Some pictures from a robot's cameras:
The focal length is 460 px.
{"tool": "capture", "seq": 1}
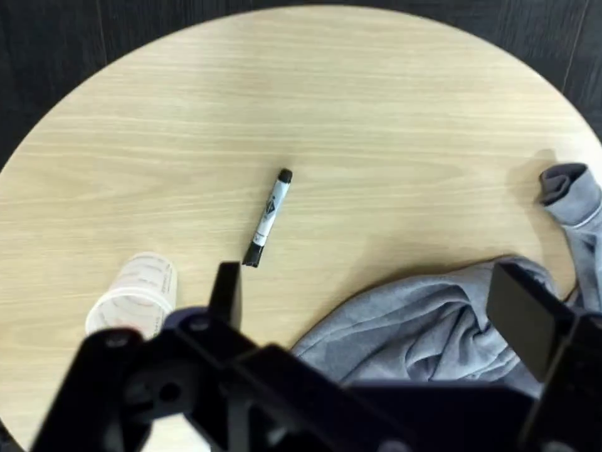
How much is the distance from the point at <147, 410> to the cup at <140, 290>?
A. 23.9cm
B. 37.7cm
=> B.
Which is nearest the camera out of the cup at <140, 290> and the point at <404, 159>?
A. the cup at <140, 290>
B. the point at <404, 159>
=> A.
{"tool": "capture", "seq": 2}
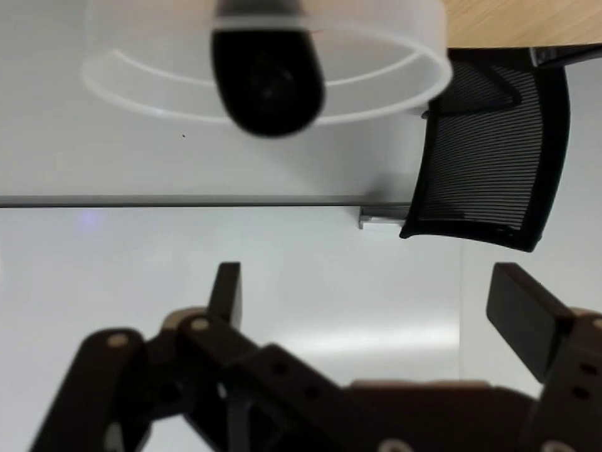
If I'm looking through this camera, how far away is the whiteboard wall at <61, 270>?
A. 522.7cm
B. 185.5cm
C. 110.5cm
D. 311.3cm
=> C.
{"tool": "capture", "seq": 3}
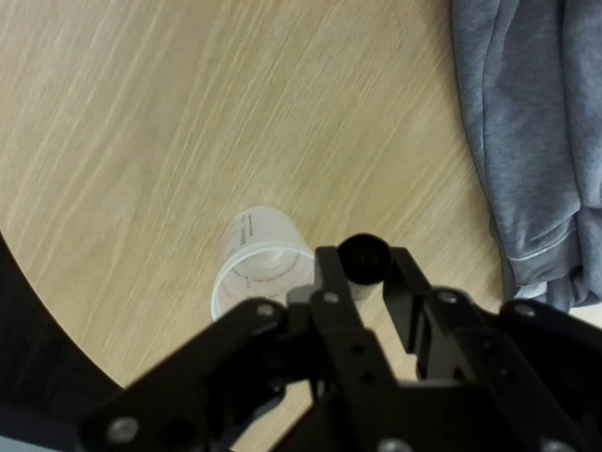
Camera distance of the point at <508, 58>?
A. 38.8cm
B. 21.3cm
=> A.
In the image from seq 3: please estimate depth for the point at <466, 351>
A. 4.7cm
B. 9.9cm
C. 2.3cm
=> B.
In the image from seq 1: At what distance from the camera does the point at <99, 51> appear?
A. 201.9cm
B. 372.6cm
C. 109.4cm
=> C.
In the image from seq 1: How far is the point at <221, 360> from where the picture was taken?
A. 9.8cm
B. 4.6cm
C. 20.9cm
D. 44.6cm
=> A.
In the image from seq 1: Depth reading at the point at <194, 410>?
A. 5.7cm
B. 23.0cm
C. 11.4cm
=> C.
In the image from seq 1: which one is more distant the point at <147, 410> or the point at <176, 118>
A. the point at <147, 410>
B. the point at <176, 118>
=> B.
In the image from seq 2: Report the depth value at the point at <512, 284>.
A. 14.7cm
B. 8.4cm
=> A.
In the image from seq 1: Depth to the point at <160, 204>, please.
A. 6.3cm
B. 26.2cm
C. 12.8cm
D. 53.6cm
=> D.
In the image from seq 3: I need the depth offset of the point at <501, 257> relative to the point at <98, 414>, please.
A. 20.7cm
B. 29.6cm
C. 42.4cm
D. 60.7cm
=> C.
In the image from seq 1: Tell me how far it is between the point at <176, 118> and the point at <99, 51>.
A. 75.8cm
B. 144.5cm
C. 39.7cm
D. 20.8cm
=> A.
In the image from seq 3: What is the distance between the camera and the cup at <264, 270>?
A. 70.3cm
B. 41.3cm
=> B.
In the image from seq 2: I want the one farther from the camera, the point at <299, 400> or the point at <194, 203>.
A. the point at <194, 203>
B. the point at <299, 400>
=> A.
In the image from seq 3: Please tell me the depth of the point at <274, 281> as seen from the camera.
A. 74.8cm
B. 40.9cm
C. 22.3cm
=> B.
